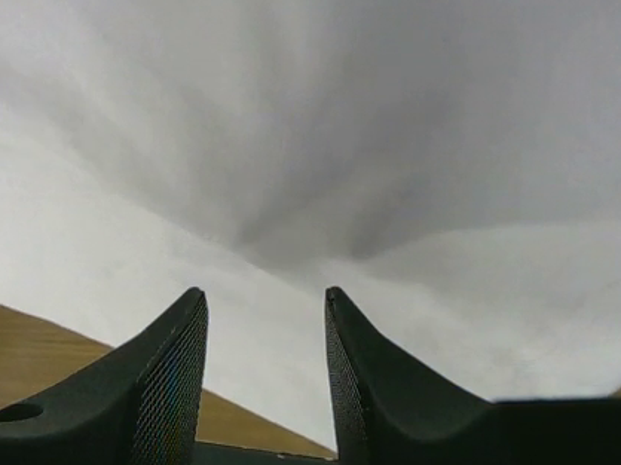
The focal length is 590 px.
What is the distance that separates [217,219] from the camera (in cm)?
17.3

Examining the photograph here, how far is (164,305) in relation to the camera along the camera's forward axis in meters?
0.223

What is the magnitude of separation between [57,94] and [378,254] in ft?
0.320

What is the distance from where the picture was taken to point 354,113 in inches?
5.16

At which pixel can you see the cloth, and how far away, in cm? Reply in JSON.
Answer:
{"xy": [297, 58], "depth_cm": 12.4}

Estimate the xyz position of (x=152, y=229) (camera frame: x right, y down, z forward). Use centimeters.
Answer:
(-5.1, -0.1, 18.6)

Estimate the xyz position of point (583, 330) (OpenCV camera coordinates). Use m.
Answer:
(0.078, 0.028, 0.171)

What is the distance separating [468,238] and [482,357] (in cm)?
5.9

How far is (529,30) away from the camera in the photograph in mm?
107

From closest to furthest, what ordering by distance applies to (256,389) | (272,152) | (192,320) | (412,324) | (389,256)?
(192,320) < (272,152) < (389,256) < (412,324) < (256,389)

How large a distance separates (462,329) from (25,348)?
23.3 cm

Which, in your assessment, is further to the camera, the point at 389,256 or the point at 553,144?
the point at 389,256

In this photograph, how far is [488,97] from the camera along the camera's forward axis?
120 millimetres

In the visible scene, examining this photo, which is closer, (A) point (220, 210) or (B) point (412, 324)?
(A) point (220, 210)

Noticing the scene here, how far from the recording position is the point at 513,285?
163mm

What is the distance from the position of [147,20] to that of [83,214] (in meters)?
0.086

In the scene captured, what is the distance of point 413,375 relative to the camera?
0.090 m

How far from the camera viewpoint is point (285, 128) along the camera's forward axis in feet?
0.458
